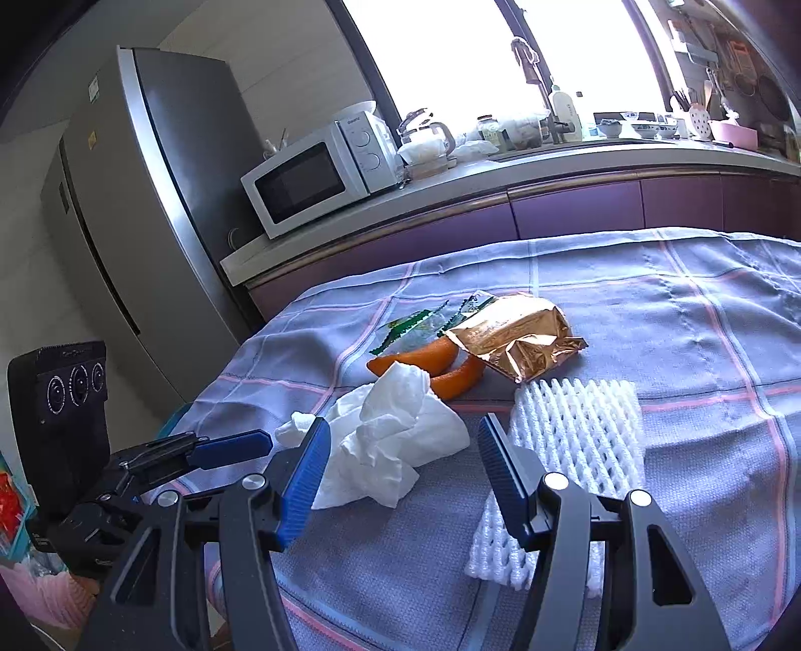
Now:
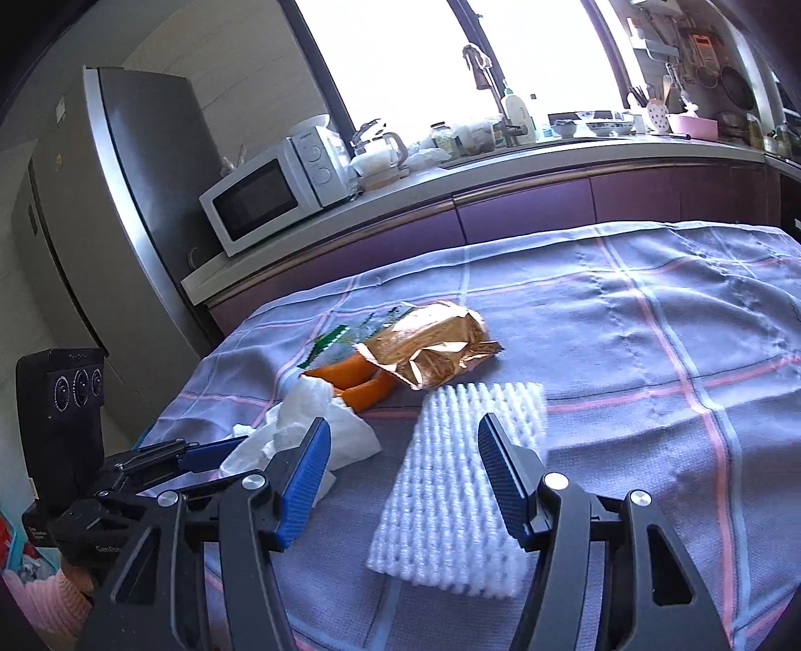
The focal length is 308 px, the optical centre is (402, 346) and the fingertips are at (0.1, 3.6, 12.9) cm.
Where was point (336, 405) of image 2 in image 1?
[430, 396]
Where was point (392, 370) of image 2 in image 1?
[488, 360]
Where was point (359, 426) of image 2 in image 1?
[452, 420]
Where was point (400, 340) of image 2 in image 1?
[491, 330]
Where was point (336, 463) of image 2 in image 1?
[420, 460]
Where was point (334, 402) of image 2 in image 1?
[429, 393]
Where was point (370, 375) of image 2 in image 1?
[449, 365]
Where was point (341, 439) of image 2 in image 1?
[434, 433]
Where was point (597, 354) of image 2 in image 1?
[673, 356]
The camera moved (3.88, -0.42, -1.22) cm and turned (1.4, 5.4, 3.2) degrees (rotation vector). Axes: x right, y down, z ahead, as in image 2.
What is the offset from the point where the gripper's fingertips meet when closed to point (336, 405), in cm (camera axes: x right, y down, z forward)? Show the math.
Match in image 1: (430, 396)
Lens distortion: small
Without the rotation = (430, 396) rotated by (-1.4, -5.4, -3.2) degrees = (404, 403)
Disparity in x = 404 − 336 = 68 px
Pixels from centre = 404 − 402 = 2 px
Depth = (focal length × move right − pixels from centre × move ahead) ÷ disparity = (308 × 3.88 − 2 × (-1.22)) ÷ 68 = (1195.04 − (-2.44)) ÷ 68 = 1197.48 ÷ 68 = 17.6 cm
Right of the camera ≈ -3.9 cm
Down from the camera ≈ 3.5 cm
Offset = (right, down, depth) − fingertips = (-3.9, 3.5, 17.6) − (0.1, 3.6, 12.9) = (-4.0, -0.1, 4.7) cm
Would closing now pinch that exact spot? no
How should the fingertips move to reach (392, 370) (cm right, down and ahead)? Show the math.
Match in image 1: (488, 360)
Lens distortion: small
Without the rotation = (488, 360) rotated by (-1.4, -5.4, -3.2) degrees = (458, 363)
Disparity in x = 458 − 392 = 66 px
Pixels from centre = 458 − 402 = 56 px
Depth = (focal length × move right − pixels from centre × move ahead) ÷ disparity = (308 × 3.88 − 56 × (-1.22)) ÷ 66 = (1195.04 − (-68.32)) ÷ 66 = 1263.36 ÷ 66 = 19.1 cm
Right of the camera = (x − centre x) × depth ÷ focal length = (392 − 402) × 19.1 ÷ 308 = -0.6 cm
Down from the camera = (y − centre y) × depth ÷ focal length = (370 − 346) × 19.1 ÷ 308 = 1.5 cm
Offset = (right, down, depth) − fingertips = (-0.6, 1.5, 19.1) − (0.1, 3.6, 12.9) = (-0.7, -2.1, 6.2) cm
Would closing now pinch that exact spot? no
